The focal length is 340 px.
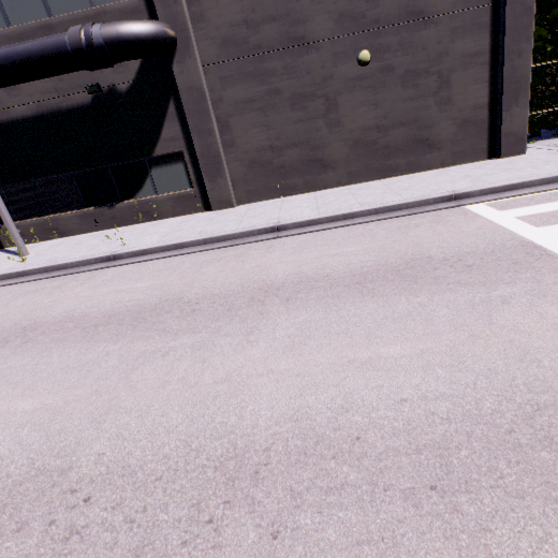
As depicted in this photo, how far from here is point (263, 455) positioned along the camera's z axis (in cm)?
338

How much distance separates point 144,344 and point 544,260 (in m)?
6.75

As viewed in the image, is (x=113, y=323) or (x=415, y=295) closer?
(x=415, y=295)

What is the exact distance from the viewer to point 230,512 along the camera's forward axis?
2.97 m

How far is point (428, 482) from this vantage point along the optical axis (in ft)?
9.18

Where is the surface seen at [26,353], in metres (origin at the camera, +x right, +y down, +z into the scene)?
(-4.43, 1.29, 6.35)

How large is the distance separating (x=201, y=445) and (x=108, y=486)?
2.91 feet

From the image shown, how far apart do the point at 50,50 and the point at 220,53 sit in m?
5.06

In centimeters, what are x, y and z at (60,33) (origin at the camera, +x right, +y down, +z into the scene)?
(-666, -751, 1048)

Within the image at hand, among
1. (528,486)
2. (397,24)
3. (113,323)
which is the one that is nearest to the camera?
(528,486)

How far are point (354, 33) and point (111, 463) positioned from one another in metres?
13.1

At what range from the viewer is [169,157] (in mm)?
13087

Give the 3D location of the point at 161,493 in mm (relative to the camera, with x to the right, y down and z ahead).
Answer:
(-1056, 1930, 3274)

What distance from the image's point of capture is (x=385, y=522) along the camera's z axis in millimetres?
2621

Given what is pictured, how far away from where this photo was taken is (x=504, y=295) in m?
4.85

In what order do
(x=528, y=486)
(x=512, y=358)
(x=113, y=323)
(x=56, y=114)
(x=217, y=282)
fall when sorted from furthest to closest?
(x=56, y=114) → (x=217, y=282) → (x=113, y=323) → (x=512, y=358) → (x=528, y=486)

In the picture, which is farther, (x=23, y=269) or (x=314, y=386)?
(x=23, y=269)

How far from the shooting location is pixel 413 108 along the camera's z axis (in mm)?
11765

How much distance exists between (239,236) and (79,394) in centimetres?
601

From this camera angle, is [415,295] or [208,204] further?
[208,204]

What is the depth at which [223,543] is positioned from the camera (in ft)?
9.07

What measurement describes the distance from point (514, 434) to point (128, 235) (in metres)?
12.4

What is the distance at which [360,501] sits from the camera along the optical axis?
2795mm
